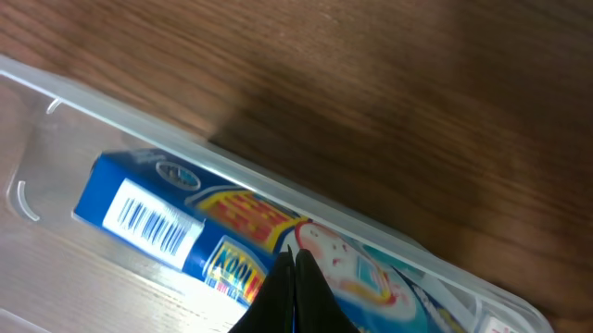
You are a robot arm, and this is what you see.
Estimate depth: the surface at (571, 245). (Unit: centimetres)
It's about 20.5 centimetres away.
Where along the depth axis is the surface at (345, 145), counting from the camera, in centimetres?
It's about 20.7 centimetres away.
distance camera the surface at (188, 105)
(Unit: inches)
Somewhere near 8.3 inches.
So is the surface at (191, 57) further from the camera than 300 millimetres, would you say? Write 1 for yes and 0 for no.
0
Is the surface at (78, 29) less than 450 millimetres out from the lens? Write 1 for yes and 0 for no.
1
